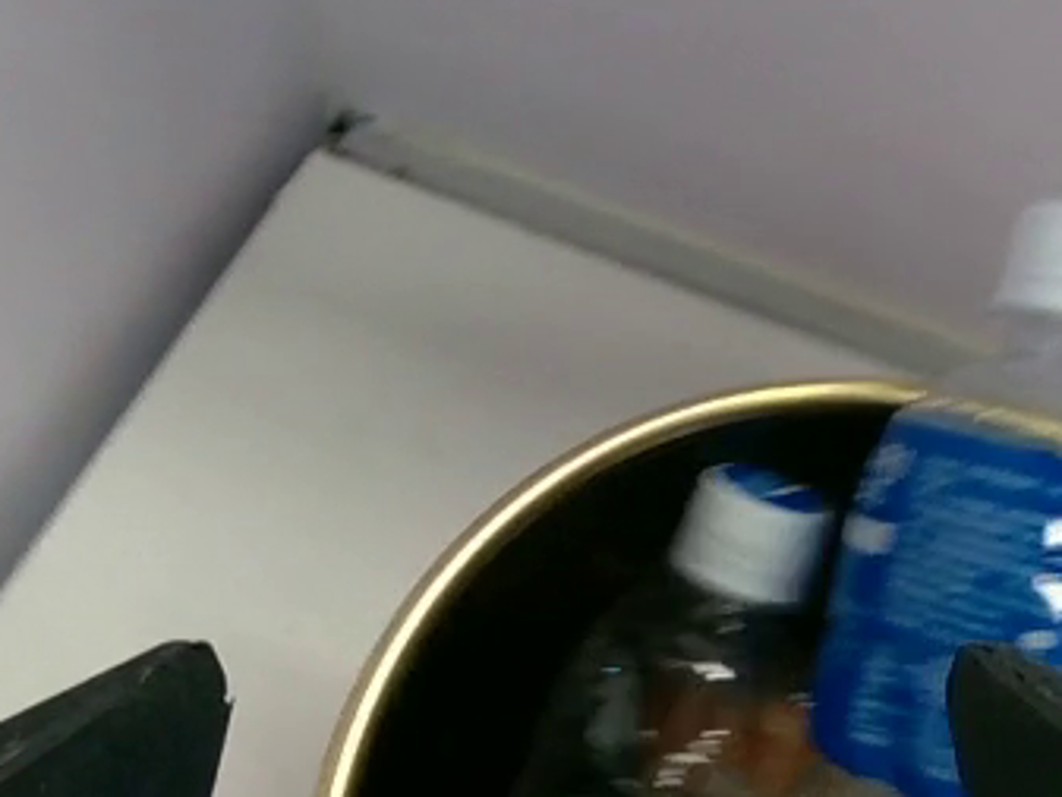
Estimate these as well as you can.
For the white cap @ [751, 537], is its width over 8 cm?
no
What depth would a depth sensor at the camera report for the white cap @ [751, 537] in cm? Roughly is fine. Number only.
28
